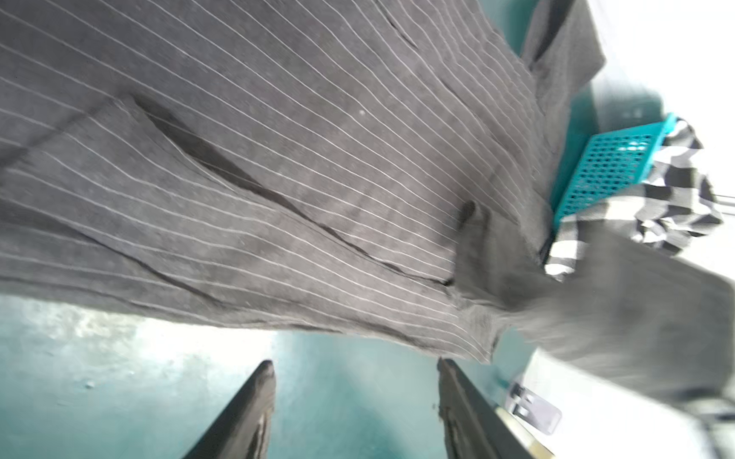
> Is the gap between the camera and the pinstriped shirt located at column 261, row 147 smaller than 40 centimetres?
yep
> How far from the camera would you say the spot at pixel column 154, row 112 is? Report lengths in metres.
0.142 metres
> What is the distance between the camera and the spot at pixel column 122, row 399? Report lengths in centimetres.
17.2 centimetres
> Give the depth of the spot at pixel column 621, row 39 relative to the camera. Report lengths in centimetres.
43.1 centimetres
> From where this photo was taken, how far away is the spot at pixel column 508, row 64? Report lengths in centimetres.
32.5 centimetres
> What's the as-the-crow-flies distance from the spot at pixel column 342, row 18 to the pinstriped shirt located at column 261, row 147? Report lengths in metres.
0.100 metres
